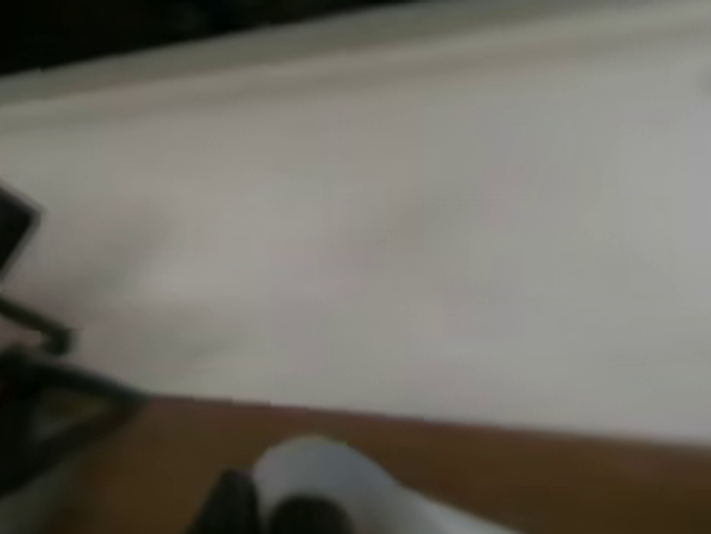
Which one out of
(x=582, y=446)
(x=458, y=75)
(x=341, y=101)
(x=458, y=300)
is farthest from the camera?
(x=582, y=446)

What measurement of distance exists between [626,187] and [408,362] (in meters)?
0.27

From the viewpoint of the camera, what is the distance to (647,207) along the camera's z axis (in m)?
0.53

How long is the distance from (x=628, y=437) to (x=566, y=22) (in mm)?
377

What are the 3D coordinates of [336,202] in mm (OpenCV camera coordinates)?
(-17, -51, 610)

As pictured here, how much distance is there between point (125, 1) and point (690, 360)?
1.755 ft

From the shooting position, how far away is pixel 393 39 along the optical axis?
0.52m

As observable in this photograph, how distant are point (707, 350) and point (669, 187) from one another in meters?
0.15

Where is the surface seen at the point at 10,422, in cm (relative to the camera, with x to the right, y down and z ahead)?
(-15.0, 6.8, 32.6)

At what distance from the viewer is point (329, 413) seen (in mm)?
800

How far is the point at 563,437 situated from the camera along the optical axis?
712 millimetres

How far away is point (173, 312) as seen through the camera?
2.560ft

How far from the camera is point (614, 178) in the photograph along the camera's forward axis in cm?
52.3

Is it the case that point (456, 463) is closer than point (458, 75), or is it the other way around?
point (458, 75)

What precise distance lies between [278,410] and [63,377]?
0.49 metres

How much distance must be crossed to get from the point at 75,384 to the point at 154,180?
33.8 centimetres

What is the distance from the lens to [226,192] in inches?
25.23

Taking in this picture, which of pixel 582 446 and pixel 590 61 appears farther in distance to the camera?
pixel 582 446

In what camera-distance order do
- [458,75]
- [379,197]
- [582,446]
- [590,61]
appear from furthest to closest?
[582,446], [379,197], [458,75], [590,61]

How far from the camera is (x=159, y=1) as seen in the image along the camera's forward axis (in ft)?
2.07

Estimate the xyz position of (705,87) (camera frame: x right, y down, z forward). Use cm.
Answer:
(19.9, -10.4, 46.5)

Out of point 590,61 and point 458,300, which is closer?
point 590,61

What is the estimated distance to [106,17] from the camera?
2.156 feet
